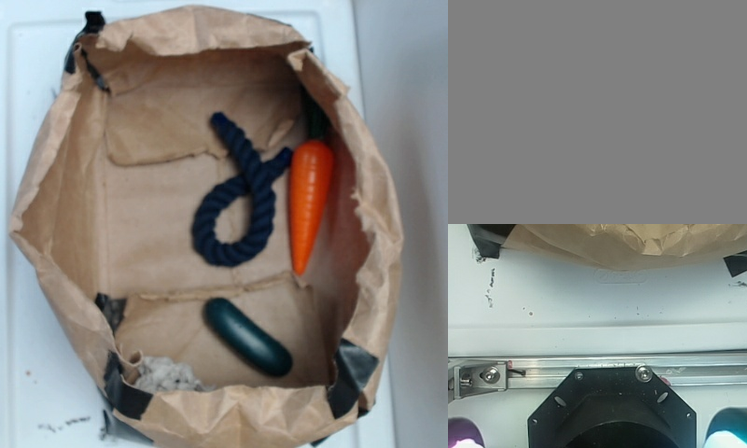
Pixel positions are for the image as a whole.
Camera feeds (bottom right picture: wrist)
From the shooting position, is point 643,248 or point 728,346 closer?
point 643,248

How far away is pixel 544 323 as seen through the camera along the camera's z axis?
0.289 m

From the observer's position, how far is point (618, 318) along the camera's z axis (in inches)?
11.63

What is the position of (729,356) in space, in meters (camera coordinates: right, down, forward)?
(0.134, 0.021, 0.306)

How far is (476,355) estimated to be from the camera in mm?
289

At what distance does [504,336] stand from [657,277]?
0.524 ft

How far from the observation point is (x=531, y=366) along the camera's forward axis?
0.292 meters

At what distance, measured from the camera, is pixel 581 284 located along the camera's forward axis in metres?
0.290

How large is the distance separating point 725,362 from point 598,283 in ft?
0.495

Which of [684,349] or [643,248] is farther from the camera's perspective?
[684,349]

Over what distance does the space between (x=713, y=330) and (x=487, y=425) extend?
25.4 centimetres

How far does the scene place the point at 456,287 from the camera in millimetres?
279

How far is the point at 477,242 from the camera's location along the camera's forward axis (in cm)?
26.2

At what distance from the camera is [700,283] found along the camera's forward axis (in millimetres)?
300

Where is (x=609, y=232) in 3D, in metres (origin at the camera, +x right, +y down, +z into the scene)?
(0.006, -0.055, 0.159)

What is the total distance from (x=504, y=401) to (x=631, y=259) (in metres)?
0.211

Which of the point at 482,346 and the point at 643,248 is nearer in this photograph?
the point at 643,248
